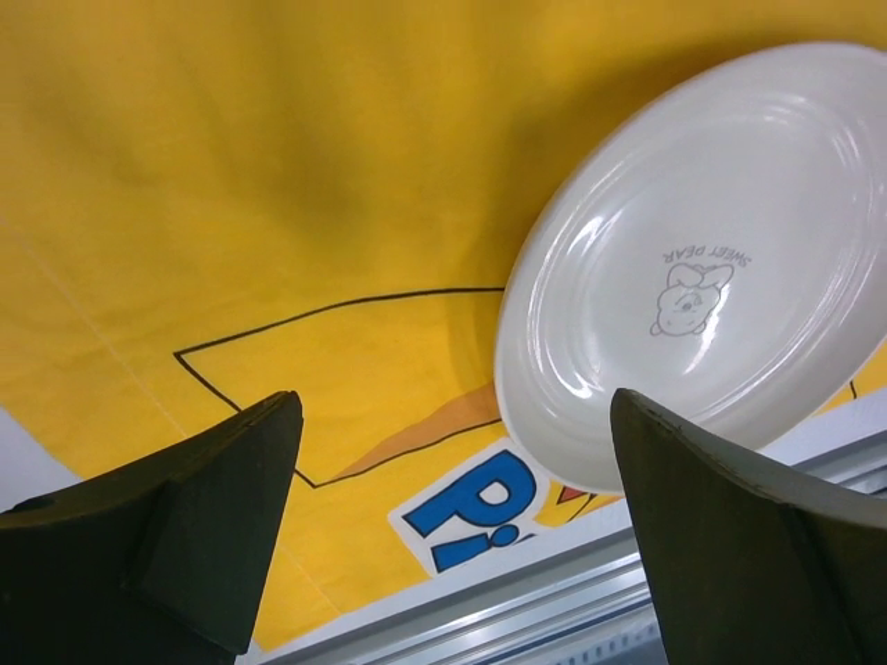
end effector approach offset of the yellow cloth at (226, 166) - 6cm
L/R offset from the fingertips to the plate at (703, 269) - 11cm right
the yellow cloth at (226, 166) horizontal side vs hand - left
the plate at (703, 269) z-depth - 23cm
